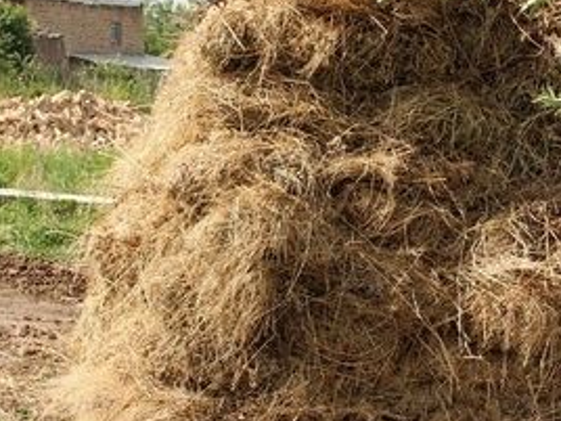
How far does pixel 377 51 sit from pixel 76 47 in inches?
1182

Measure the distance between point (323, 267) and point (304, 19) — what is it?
1013 mm

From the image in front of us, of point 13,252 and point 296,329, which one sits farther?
point 13,252

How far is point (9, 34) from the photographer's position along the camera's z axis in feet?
83.8

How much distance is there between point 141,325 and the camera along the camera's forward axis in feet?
15.8

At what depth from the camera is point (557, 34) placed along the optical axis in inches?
189

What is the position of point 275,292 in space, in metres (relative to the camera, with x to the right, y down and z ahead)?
(-0.02, 0.29, 4.49)

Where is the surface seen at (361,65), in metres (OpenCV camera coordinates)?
(0.31, -0.56, 4.93)

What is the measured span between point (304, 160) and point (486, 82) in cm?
81

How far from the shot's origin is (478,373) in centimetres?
443

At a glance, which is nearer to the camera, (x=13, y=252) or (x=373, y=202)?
(x=373, y=202)

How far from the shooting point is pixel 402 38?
4.92m

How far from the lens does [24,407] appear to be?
17.5 feet

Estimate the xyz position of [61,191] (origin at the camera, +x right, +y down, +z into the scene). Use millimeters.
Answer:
(-1906, -162, 10891)

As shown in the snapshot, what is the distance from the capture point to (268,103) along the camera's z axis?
15.8 ft

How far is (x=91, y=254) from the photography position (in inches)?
209

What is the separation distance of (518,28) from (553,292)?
1.10 metres

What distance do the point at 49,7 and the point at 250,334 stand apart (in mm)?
29328

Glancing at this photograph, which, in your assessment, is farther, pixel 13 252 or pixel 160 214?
pixel 13 252

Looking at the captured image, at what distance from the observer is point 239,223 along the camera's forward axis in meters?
4.52

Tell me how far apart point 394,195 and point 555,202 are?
0.56 m
